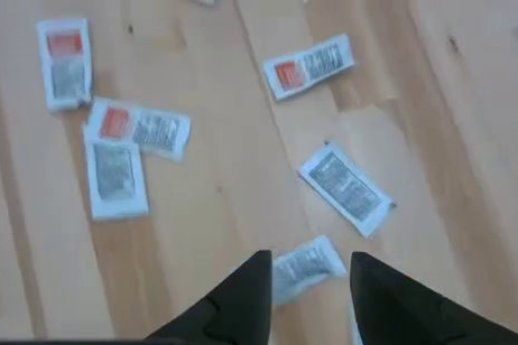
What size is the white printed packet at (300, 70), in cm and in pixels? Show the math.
True size ≈ 6.4 cm
Edge pixels: (268, 82), (351, 52)
Size in the image = √((351 - 268)² + (82 - 52)²) = 88 px
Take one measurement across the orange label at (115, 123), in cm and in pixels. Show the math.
True size ≈ 2.1 cm
Edge pixels: (113, 139), (118, 108)
Size in the image = √((118 - 113)² + (139 - 108)²) = 31 px
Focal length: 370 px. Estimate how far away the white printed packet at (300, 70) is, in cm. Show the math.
Distance = focal length · true size / size in the image = 370 · 6.4 / 88 = 26.9 cm
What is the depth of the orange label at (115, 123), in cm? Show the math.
Distance = focal length · true size / size in the image = 370 · 2.1 / 31 = 25.1 cm
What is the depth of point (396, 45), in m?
0.26
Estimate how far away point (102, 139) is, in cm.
23.3
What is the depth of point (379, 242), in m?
0.24
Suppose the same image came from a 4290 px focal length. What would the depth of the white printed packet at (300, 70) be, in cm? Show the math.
Distance = focal length · true size / size in the image = 4290 · 6.4 / 88 = 312.0 cm
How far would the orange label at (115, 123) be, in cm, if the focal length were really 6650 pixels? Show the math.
Distance = focal length · true size / size in the image = 6650 · 2.1 / 31 = 450.5 cm
